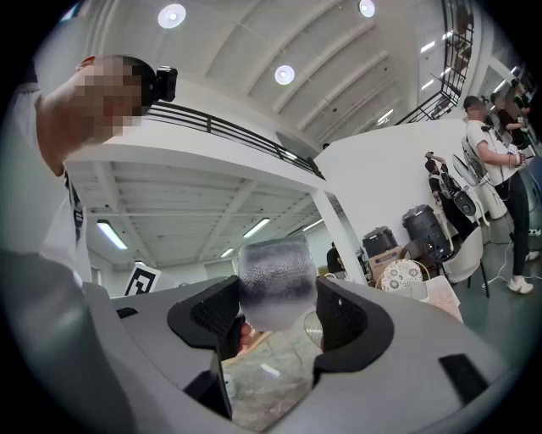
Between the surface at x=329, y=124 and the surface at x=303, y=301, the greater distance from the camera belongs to the surface at x=329, y=124.
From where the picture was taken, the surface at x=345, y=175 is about 285 centimetres away.
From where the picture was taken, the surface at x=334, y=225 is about 226 centimetres away.
